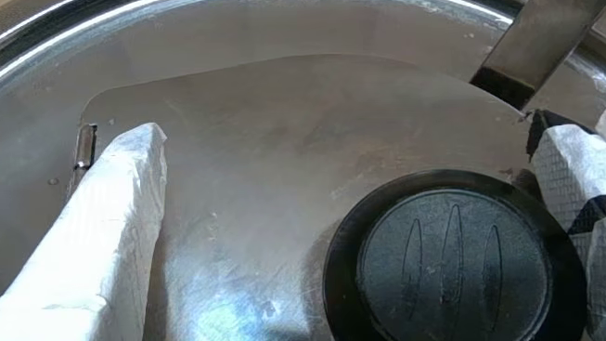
i need the depth for the round shiny stainless lid at (x=259, y=136)
Roughly is fine.
Answer:
Around 0.13 meters
Please tell me the depth of the point at (x=118, y=33) as seen from the camera. Roughly is fine.
Answer:
Around 0.16 meters
Depth reading at the point at (x=285, y=221)? Roughly is fine.
Answer:
Around 0.12 meters
I need to know which of the point at (x=405, y=0) and the point at (x=72, y=245) is farther from the camera.
Answer:
The point at (x=405, y=0)
Nearer to camera: the point at (x=70, y=72), or the point at (x=509, y=173)?
Answer:
The point at (x=509, y=173)
